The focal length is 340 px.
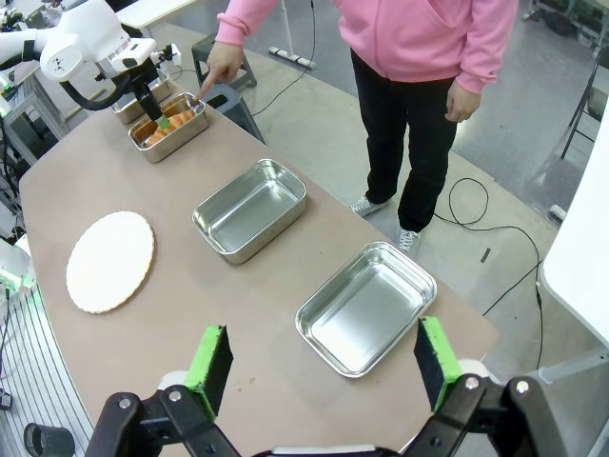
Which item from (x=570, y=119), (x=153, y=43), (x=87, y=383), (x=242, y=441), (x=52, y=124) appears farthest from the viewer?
(x=570, y=119)

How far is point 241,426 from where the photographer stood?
0.44 m

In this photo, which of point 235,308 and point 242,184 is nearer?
point 235,308

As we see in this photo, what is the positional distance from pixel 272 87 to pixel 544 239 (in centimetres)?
202.4

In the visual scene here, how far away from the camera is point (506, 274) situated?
4.508 feet

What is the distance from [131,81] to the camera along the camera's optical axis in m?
0.57

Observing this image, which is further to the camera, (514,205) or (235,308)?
(514,205)

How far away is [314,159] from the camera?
75.46 inches

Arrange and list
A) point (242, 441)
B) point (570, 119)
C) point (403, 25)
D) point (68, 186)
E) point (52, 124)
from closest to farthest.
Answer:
point (242, 441)
point (403, 25)
point (68, 186)
point (52, 124)
point (570, 119)

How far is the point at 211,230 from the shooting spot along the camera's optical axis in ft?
2.02

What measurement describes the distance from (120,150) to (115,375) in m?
0.57

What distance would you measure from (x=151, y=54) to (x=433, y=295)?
2.202 ft

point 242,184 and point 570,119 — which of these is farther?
point 570,119

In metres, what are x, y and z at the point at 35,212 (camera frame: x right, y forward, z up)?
(-0.736, 0.735, 0.062)

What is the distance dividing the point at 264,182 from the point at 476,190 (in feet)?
4.51

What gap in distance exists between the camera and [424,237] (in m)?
1.54

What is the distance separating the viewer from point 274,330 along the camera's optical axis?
0.51 meters

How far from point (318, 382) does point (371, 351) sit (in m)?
0.09

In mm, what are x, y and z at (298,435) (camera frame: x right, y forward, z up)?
(-10, 421, -277)

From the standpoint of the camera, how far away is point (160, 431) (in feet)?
0.31

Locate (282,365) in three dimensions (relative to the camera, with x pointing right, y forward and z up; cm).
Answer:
(-3.4, 47.7, -18.9)

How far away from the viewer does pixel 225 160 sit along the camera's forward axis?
0.71 meters

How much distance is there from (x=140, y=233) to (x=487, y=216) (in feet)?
5.02
